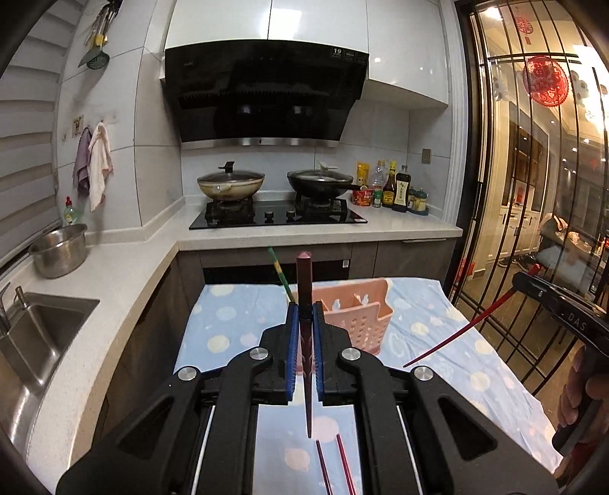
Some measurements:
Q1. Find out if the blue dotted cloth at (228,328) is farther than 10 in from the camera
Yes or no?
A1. Yes.

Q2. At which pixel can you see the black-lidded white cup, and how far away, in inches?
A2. No black-lidded white cup visible.

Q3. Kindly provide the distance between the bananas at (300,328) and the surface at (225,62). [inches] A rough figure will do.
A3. No bananas in view.

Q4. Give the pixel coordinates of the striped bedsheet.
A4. Not in view.

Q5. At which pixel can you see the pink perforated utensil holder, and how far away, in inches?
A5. (357,316), 14 in

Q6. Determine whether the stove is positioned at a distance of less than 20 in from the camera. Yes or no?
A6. No.

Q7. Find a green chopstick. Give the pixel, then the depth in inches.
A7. (279,272), 14 in

